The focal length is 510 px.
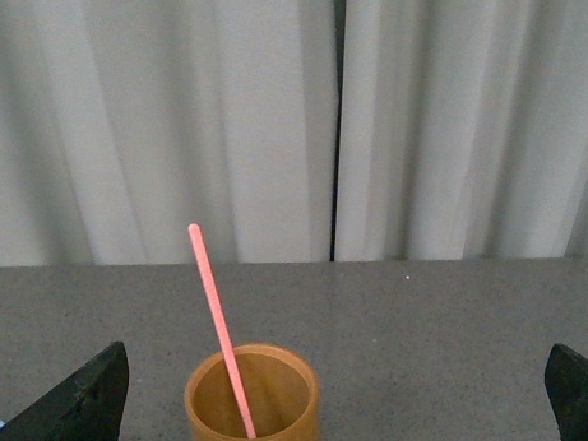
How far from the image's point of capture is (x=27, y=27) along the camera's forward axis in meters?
0.555

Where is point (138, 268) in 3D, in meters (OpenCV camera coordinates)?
(-0.202, 0.062, 0.656)

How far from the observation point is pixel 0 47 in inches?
22.05

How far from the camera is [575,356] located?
0.093 metres

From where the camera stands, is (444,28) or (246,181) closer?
(444,28)

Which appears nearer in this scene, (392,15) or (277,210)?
(392,15)

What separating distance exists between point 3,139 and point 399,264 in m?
0.505

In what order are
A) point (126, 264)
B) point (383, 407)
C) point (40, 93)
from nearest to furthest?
point (383, 407) < point (40, 93) < point (126, 264)

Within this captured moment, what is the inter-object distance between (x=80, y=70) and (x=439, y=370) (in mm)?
478

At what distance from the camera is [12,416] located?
440 mm

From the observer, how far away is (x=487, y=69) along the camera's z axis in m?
0.553

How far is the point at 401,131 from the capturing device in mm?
619

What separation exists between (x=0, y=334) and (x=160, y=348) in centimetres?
18.3

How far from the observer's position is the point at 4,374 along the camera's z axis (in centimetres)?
48.7

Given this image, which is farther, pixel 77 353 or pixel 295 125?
pixel 295 125

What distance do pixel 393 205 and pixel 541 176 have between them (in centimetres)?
18.5

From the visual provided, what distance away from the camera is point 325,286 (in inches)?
24.23

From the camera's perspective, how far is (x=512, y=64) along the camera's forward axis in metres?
0.586

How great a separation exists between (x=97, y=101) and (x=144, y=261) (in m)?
0.217

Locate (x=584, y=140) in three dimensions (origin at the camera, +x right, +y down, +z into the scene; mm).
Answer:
(338, -93, 596)

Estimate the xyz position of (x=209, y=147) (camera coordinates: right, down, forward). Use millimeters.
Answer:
(-103, -89, 626)

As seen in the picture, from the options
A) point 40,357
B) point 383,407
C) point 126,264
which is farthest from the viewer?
point 126,264

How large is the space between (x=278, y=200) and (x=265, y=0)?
0.733 ft
